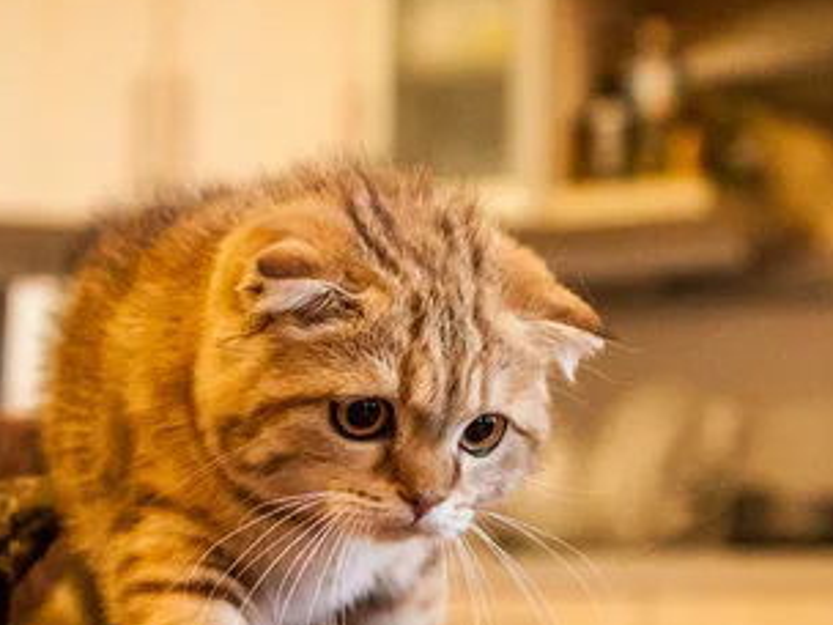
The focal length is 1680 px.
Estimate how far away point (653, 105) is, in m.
3.08
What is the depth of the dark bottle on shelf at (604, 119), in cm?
313.1
